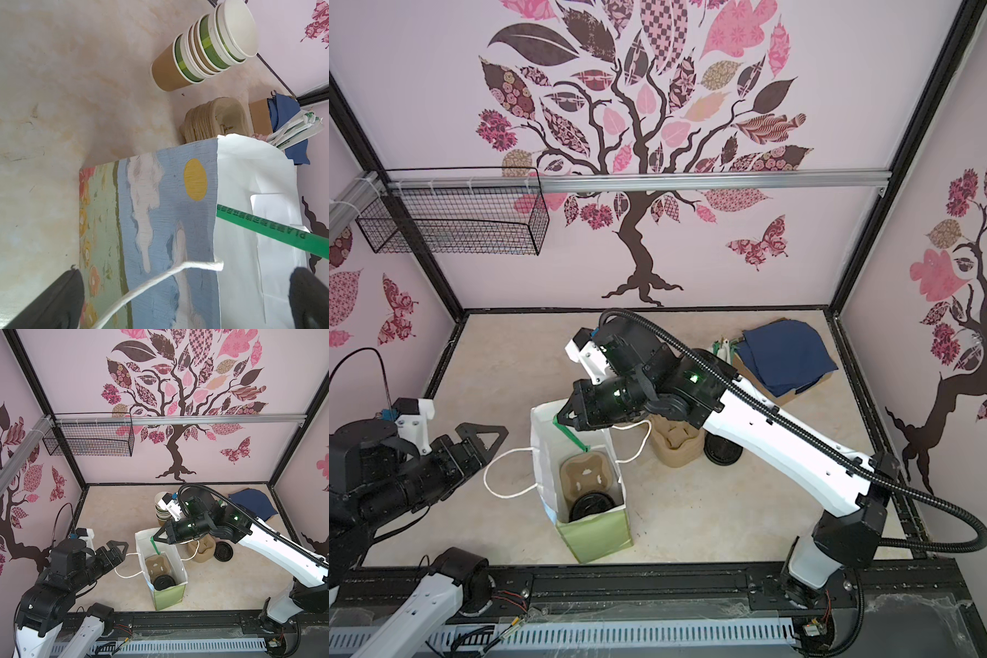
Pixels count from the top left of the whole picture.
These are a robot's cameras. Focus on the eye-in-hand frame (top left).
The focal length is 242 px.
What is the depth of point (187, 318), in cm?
18.6
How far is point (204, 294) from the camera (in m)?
0.17
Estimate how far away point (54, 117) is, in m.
0.35
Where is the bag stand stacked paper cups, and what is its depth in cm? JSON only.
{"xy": [208, 45], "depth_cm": 36.2}
